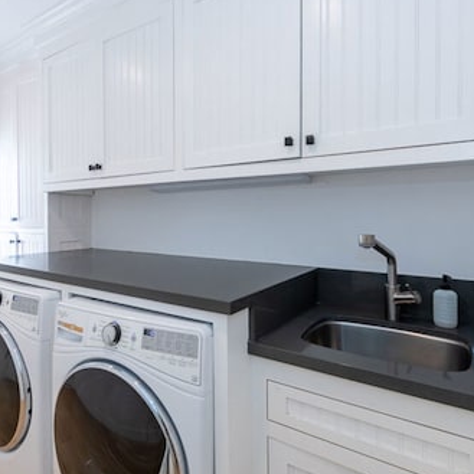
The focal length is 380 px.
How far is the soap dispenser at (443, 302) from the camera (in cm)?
126.4
